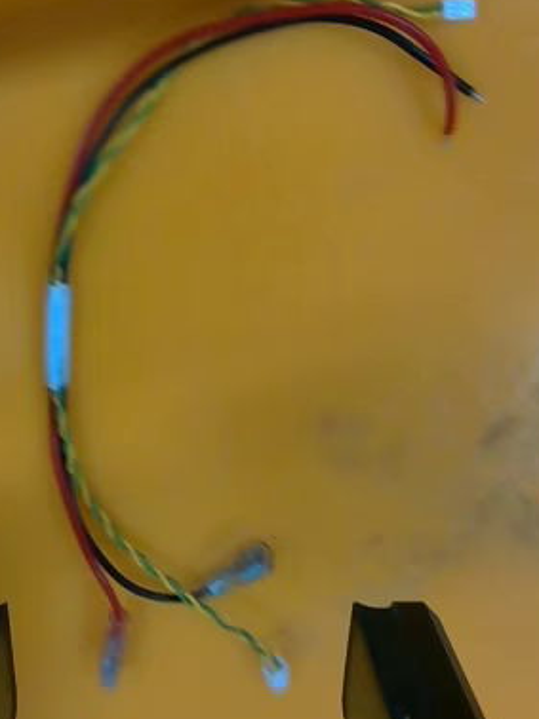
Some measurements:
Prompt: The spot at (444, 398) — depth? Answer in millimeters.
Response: 173

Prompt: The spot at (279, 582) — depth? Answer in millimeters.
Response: 191

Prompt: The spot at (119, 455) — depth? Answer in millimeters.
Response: 168

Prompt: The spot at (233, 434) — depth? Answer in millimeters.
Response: 169

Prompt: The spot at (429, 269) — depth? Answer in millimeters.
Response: 157

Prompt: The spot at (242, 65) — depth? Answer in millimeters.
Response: 133

